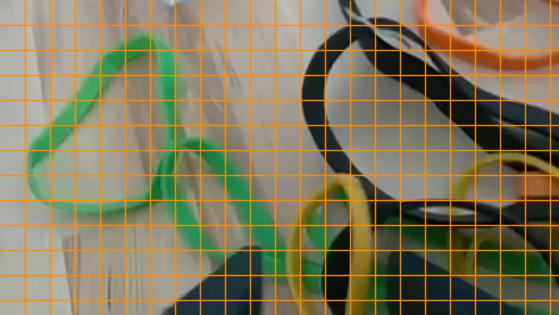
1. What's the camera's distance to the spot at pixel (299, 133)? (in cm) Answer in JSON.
{"value_cm": 15.8}
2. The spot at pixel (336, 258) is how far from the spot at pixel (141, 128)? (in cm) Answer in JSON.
{"value_cm": 7.9}
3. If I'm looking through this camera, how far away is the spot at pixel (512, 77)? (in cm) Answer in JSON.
{"value_cm": 14.9}
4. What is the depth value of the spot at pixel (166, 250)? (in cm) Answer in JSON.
{"value_cm": 15.3}
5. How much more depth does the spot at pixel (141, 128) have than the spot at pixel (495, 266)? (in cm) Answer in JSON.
{"value_cm": 4.2}
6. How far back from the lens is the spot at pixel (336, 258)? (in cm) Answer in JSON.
{"value_cm": 13.0}
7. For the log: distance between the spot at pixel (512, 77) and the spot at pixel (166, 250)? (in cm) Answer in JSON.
{"value_cm": 10.9}
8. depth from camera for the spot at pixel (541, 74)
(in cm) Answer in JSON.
{"value_cm": 14.8}
